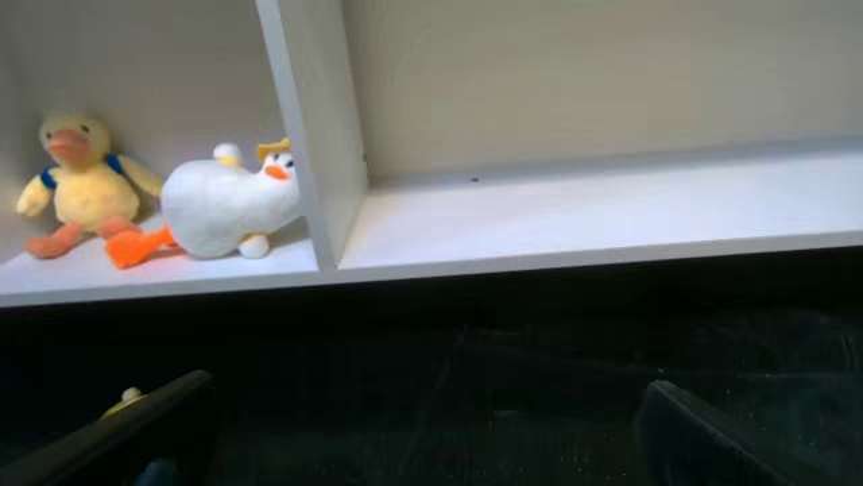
The goose plush at (229, 204), left or right of the fingertips, and how much? Give it in cm. Format: JSON Use signs: + is left.
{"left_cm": 15.4}
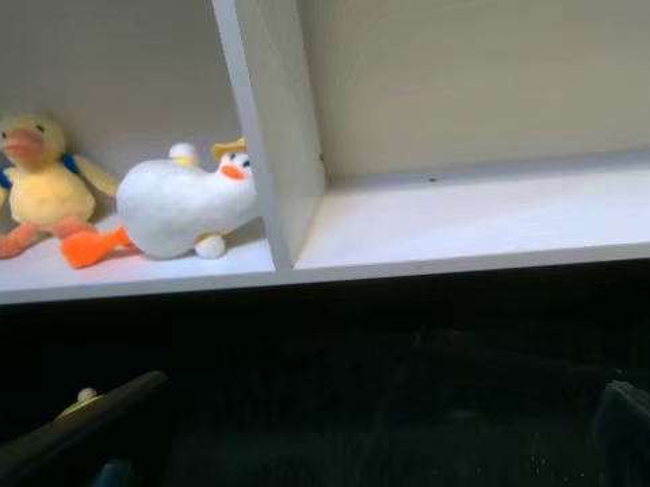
The yellow plush duck, left or right of the fingertips, and how much? Give it in cm. Format: JSON Positive means left.
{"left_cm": 31.1}
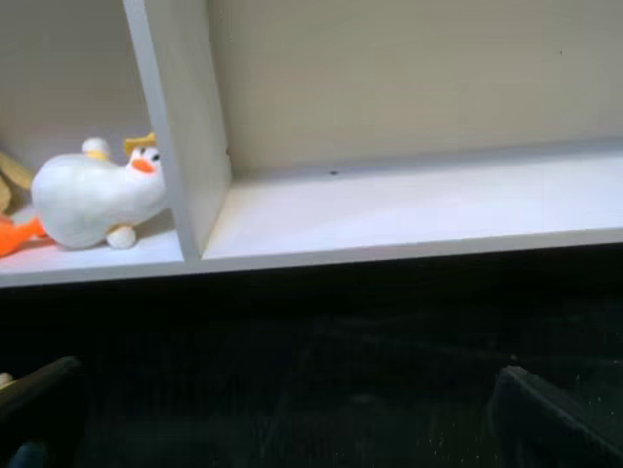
The goose plush at (97, 196), left or right of the fingertips, and how much? Give it in cm. Format: JSON Positive means left.
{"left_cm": 15.4}
